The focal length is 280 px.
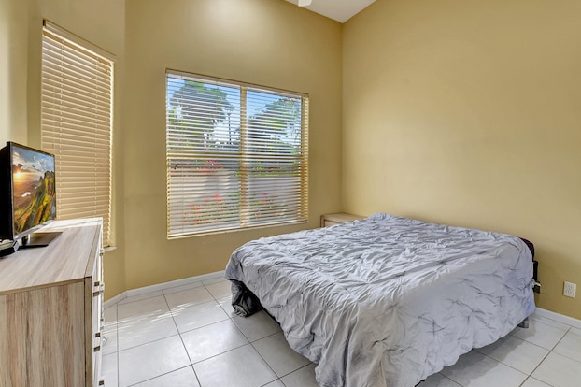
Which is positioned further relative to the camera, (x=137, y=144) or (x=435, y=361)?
(x=137, y=144)

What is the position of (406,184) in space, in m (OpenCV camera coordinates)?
(1.45, -0.11, 3.47)

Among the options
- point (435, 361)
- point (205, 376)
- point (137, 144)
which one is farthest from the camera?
point (137, 144)

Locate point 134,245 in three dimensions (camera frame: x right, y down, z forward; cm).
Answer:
(-161, 53, 287)

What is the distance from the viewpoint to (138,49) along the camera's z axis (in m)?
2.80

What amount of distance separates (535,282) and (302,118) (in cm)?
309

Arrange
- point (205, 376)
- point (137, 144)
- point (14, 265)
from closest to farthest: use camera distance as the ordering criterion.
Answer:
point (14, 265) → point (205, 376) → point (137, 144)

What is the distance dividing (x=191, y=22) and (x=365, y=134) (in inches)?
100

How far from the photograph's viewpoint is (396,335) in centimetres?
129

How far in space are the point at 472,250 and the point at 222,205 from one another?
2550 mm

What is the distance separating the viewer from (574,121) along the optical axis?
2.20 metres

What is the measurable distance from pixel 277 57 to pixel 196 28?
40.9 inches

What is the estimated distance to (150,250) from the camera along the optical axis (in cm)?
297

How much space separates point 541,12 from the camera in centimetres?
235

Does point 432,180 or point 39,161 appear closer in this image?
point 39,161

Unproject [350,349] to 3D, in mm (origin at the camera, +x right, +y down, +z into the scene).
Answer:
(285, 735, 1312)

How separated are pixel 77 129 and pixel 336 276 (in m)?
2.44

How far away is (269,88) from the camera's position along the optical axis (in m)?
3.60

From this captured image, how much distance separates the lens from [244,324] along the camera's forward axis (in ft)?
7.70

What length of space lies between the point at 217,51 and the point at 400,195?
282 centimetres

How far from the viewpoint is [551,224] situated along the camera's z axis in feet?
7.64

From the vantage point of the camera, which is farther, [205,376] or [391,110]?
[391,110]

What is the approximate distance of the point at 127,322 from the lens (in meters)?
2.38
